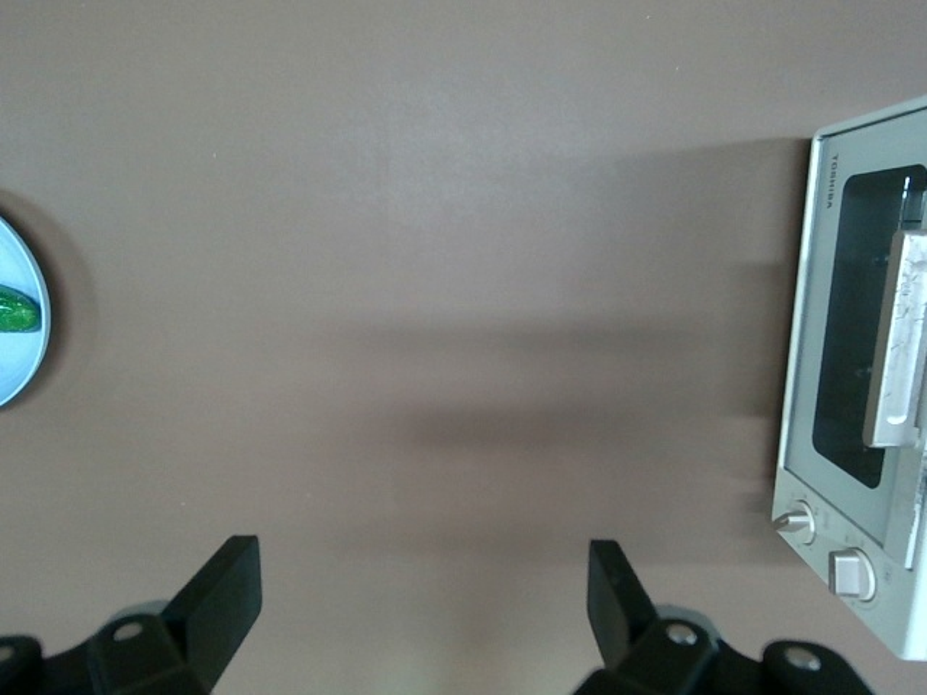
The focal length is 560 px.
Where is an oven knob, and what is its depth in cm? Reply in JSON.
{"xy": [850, 572], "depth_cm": 39.8}
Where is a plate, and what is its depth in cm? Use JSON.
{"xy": [21, 348], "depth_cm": 53.5}
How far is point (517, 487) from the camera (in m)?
0.565
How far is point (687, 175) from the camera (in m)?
0.500
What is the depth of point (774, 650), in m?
0.091
